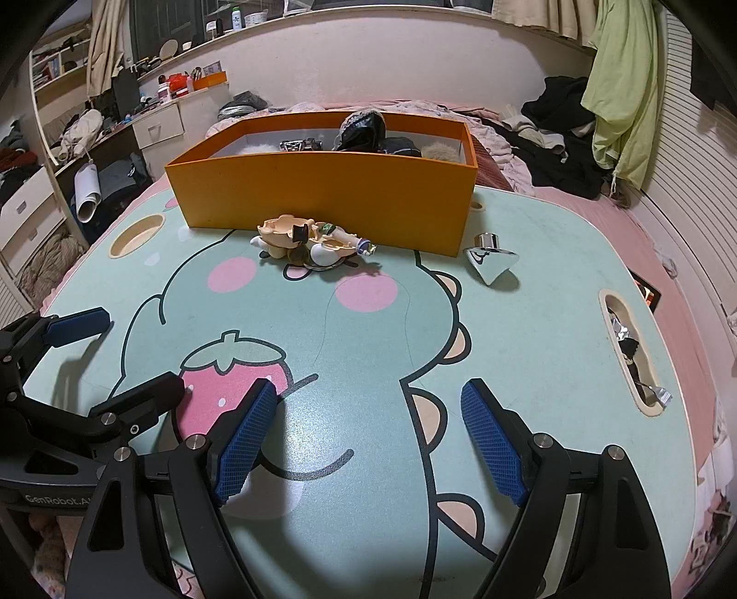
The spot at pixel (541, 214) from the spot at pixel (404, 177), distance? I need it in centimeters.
17.4 cm.
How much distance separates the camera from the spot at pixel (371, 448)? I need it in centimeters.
10.5 cm.
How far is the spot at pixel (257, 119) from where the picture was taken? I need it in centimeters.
23.8 cm.
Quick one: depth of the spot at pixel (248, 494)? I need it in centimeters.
9.0 cm.
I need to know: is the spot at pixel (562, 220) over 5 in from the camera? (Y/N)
Y.
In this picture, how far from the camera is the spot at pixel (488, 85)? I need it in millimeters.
890 mm.
